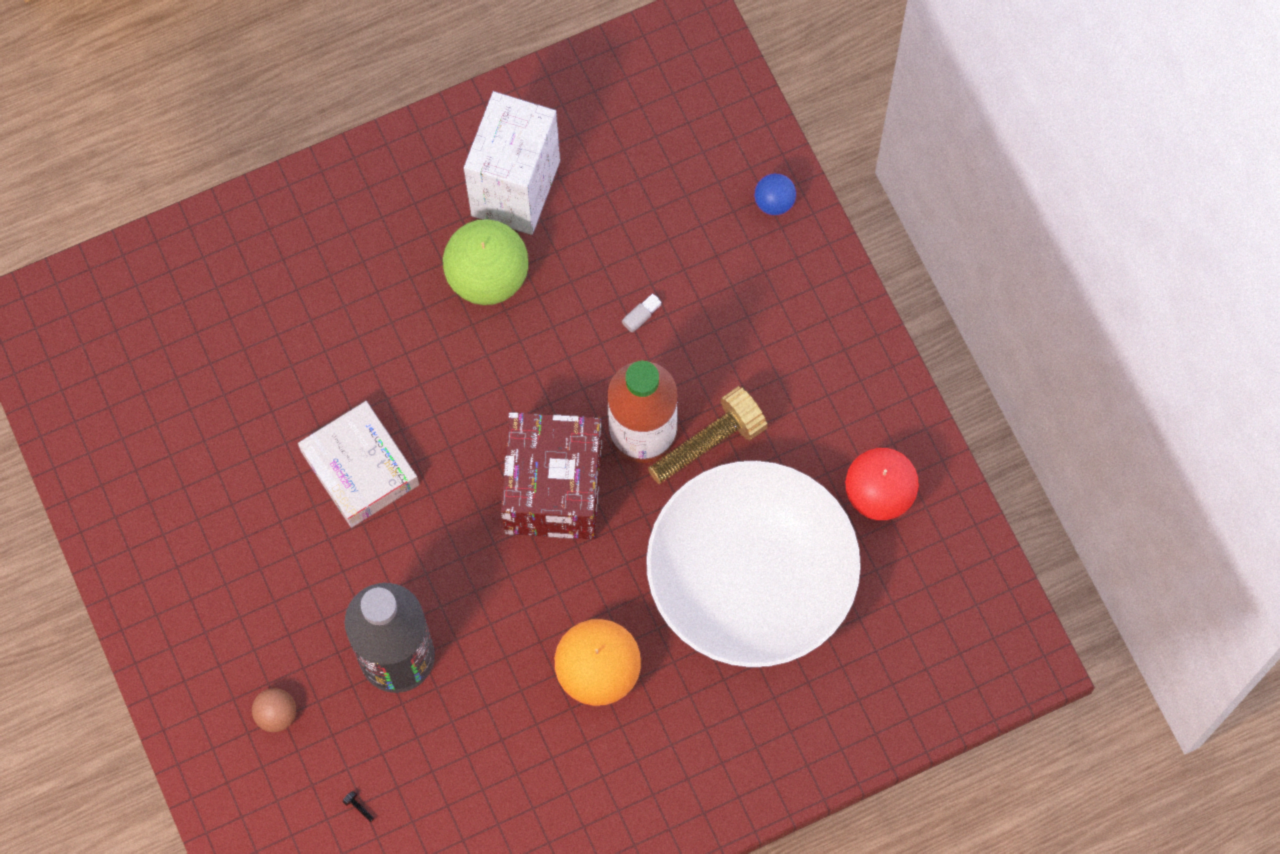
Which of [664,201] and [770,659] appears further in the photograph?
[664,201]

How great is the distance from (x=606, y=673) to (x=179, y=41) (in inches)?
56.42

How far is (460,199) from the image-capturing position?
8.967 ft

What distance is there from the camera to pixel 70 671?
3.364m

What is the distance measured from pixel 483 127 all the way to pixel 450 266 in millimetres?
134

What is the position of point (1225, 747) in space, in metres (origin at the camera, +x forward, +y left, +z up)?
(3.329, -0.692, -0.379)

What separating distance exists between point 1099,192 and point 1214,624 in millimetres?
525

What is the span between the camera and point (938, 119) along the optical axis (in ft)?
10.461

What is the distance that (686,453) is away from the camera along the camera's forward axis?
261.8 cm

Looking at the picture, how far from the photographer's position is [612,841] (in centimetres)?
253.7

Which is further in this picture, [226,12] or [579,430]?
[226,12]

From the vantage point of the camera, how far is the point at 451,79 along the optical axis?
11.824 ft

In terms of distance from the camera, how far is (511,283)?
8.693ft

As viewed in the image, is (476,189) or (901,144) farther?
(901,144)

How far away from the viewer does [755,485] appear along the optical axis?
261.4 cm

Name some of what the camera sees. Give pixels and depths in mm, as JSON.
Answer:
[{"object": "ball", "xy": [775, 194], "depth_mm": 2692}]

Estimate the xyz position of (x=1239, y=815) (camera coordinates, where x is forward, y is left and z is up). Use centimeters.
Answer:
(330.4, -70.3, -45.6)

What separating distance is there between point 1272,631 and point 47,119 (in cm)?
169.5
